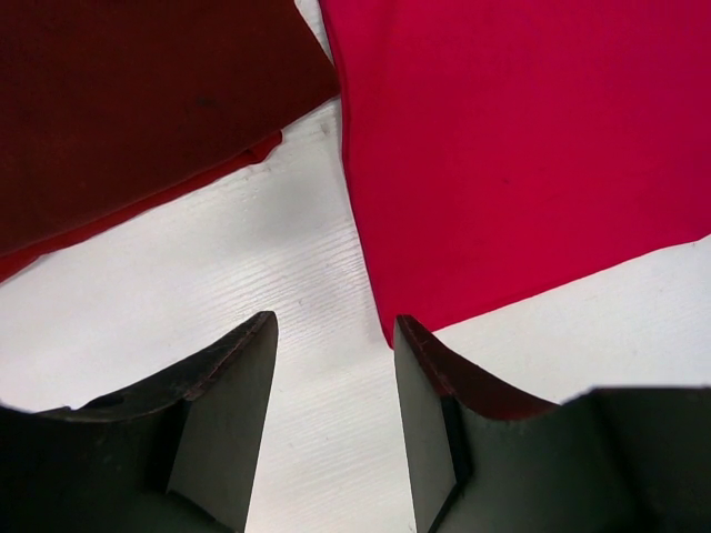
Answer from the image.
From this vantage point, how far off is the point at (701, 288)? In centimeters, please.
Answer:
Its depth is about 29.9 cm.
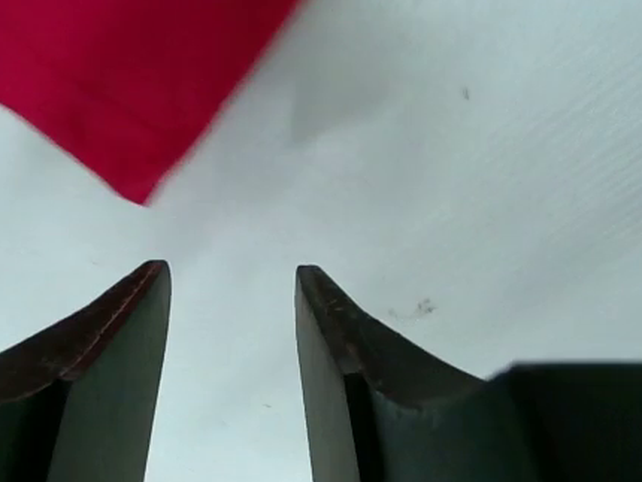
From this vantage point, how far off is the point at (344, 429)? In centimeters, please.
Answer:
Its depth is about 8.7 cm.
